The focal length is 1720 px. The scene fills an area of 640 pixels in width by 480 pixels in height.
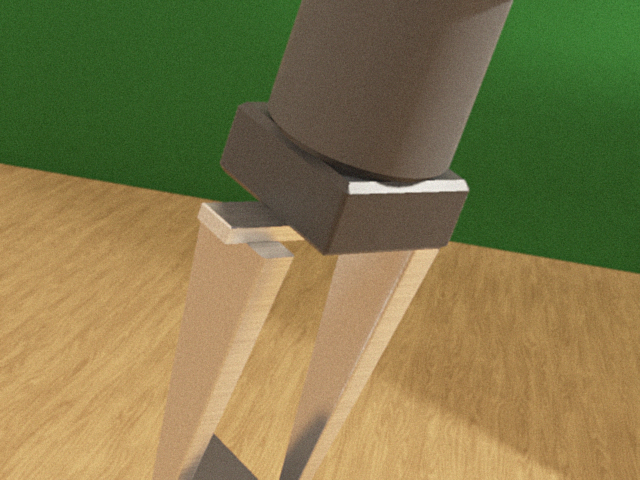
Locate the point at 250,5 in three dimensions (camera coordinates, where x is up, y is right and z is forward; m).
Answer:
(0.455, -0.135, 3.343)

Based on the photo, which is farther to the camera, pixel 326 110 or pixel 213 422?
pixel 213 422

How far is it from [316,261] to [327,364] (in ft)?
7.829

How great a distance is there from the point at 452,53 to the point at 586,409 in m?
1.839

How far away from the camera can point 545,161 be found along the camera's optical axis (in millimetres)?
3331

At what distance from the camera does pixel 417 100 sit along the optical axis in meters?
0.509

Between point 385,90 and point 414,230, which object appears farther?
point 414,230

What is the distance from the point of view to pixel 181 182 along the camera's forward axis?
3418mm

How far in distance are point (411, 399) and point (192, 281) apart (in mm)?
1678

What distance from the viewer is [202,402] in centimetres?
55.1

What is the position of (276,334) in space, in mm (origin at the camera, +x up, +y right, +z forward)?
(-134, -62, 2434)

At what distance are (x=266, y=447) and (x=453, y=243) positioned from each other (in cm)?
149.4

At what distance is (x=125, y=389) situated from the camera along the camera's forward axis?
6.750 feet

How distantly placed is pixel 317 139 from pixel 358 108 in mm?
17

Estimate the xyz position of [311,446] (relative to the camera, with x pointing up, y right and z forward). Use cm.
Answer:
(-7.3, -0.3, 60.6)

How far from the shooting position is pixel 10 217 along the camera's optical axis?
2.949m

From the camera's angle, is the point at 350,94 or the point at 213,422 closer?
the point at 350,94

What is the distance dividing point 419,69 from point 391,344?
1988mm

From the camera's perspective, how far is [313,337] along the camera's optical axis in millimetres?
2450

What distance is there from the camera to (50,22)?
3.393 m

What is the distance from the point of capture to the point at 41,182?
332.2 centimetres
